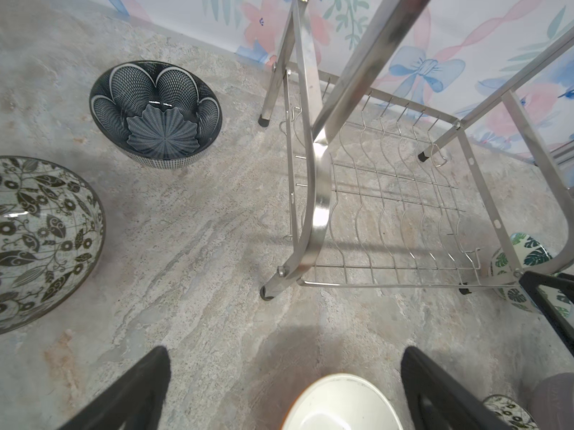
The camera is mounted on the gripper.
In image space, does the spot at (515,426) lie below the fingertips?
Yes.
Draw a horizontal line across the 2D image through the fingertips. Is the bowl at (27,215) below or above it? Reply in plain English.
In the 2D image, the bowl at (27,215) is above the fingertips.
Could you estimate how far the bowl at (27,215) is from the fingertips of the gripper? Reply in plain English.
From the end effector fingertips to the bowl at (27,215) it is 9.8 inches.
